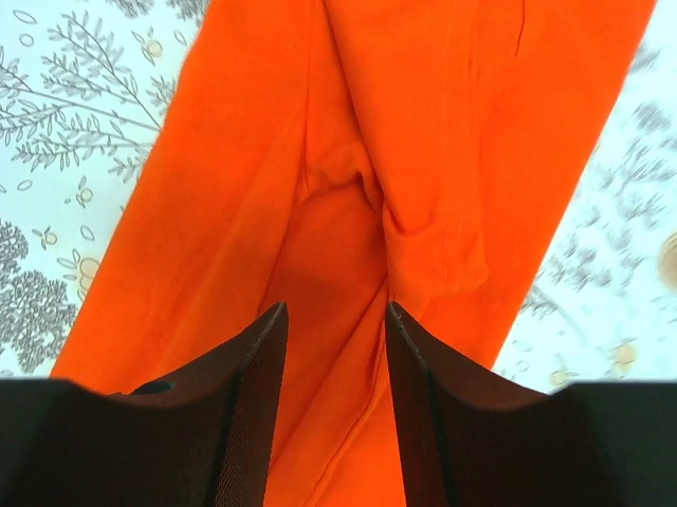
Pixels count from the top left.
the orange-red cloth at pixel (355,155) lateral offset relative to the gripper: right 1 centimeter
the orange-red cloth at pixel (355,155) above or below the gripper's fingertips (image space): above
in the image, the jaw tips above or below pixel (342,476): above
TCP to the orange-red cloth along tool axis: 9 centimeters
